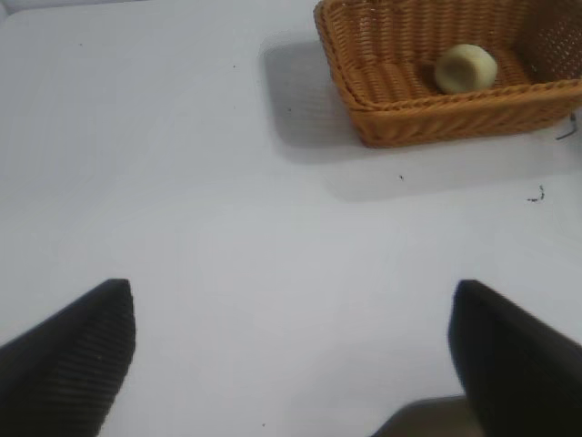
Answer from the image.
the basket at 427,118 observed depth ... 388 mm.
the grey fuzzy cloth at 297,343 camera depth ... No grey fuzzy cloth visible.
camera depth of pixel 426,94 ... 486 mm.
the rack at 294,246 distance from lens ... Not in the image.
